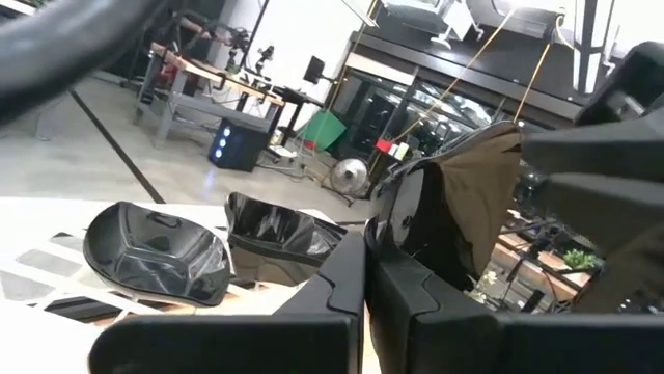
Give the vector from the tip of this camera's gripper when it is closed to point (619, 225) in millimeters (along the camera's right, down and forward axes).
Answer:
(96, -6, 14)

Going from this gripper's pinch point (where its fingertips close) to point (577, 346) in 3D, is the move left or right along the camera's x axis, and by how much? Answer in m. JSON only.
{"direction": "right", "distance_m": 0.016}

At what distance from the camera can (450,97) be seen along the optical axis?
4.321m

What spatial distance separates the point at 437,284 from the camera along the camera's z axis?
6.9 cm

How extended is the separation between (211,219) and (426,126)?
4445mm

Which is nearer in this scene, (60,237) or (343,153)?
(60,237)

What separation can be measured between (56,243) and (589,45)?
11.657ft

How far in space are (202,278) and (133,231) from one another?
6.8 cm

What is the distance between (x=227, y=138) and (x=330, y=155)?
211.0 cm

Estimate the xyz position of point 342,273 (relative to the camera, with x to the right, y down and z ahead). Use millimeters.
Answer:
(2, 18, 75)

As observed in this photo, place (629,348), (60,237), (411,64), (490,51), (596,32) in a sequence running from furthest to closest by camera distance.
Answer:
(411,64)
(490,51)
(596,32)
(60,237)
(629,348)

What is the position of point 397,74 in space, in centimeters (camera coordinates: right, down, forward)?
(87.0, -158.8, 458.5)

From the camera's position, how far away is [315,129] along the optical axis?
16.939 ft

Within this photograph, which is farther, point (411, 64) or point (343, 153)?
point (343, 153)

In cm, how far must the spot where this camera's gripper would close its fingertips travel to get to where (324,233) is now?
24.2

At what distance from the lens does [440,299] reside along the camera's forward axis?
0.063m

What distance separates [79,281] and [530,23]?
4.634 m

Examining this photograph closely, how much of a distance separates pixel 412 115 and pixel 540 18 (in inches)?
68.09

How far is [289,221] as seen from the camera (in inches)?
13.52

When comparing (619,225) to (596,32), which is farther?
(596,32)

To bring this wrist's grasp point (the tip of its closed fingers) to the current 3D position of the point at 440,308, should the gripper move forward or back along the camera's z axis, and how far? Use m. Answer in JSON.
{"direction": "back", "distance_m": 0.050}

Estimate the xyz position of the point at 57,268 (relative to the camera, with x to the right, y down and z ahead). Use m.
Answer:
(-0.168, 0.047, 0.202)

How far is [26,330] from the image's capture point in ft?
0.524

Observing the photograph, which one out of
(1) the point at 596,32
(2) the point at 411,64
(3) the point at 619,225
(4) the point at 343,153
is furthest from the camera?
(4) the point at 343,153

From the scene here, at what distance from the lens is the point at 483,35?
408.0cm

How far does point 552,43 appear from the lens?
3.729 meters

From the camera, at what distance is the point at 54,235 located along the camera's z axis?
22.6 cm
